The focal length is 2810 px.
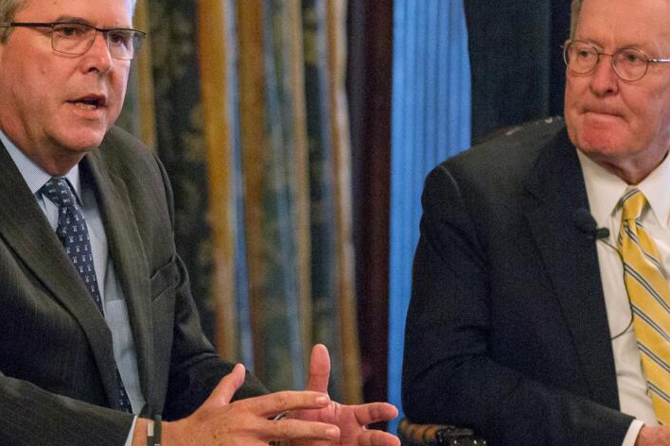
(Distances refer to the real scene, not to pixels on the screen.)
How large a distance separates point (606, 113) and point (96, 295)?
147 centimetres

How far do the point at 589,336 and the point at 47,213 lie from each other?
1.29 metres

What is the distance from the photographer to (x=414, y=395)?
542cm

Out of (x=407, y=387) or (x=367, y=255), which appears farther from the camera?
(x=367, y=255)

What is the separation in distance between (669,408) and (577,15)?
0.93 m

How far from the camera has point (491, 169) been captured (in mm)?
5683

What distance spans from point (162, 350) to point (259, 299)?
253 cm

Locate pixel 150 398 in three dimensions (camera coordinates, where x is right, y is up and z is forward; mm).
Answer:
(-298, -285, 4556)

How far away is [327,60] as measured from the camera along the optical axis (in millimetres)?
7414

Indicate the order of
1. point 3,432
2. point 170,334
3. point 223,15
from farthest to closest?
point 223,15 > point 170,334 > point 3,432

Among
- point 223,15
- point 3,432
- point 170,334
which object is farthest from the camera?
point 223,15

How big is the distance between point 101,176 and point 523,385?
38.1 inches

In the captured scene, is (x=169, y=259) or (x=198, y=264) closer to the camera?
(x=169, y=259)

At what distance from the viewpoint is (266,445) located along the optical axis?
155 inches

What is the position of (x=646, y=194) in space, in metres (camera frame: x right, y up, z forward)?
(0.63, 0.06, 5.67)

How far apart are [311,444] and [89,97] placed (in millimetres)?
649

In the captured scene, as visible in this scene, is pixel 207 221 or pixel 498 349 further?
pixel 207 221

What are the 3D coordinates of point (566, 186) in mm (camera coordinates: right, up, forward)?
(461, 73, 5600)

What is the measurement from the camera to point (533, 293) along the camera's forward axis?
541 cm

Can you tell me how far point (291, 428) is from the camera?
12.8 ft

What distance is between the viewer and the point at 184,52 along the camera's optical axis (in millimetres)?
6860

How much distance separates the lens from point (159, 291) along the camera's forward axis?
4.81 metres

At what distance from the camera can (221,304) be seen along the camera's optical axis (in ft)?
22.9
